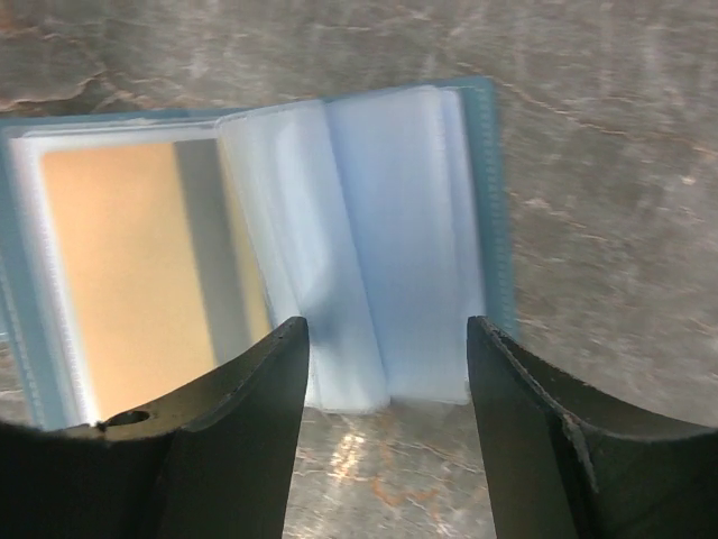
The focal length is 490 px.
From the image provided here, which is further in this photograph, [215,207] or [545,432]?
[215,207]

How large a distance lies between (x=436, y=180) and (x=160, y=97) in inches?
3.77

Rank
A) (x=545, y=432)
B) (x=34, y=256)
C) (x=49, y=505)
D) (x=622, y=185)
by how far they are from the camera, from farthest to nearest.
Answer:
(x=622, y=185) → (x=34, y=256) → (x=545, y=432) → (x=49, y=505)

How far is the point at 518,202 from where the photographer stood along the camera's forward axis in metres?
0.17

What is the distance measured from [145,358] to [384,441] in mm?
87

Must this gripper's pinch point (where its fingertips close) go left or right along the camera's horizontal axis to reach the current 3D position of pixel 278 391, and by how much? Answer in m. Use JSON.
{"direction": "left", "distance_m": 0.027}

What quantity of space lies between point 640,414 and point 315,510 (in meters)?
0.14

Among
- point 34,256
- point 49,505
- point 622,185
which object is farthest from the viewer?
point 622,185

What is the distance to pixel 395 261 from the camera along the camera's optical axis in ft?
0.52

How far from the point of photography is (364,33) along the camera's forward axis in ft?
0.53

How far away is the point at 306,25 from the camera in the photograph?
161 mm

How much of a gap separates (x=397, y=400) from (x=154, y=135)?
0.12 meters

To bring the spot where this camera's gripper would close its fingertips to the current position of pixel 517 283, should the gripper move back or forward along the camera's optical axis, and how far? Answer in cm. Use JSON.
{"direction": "forward", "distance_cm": 2.0}

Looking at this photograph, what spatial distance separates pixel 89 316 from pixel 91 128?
0.177 ft

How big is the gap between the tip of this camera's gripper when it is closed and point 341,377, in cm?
3.1

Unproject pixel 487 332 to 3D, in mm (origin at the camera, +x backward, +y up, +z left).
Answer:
(-125, -17, -34)

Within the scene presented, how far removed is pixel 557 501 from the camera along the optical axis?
0.07 meters

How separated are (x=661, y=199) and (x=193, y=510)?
0.562 feet

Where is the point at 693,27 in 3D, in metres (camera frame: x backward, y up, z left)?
(-0.156, 0.082, -0.114)

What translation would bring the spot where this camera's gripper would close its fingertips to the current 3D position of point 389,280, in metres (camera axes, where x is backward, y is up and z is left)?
(-0.012, 0.014, -0.001)

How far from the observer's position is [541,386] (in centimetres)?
8.7

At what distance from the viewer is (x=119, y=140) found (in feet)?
0.47

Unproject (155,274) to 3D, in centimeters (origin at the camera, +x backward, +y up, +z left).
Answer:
(-15.1, -0.2, 6.1)

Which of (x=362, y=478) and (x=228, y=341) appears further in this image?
(x=362, y=478)

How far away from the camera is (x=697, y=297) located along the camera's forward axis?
16.7 cm

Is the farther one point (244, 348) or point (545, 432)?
point (244, 348)

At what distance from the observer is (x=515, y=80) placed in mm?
160
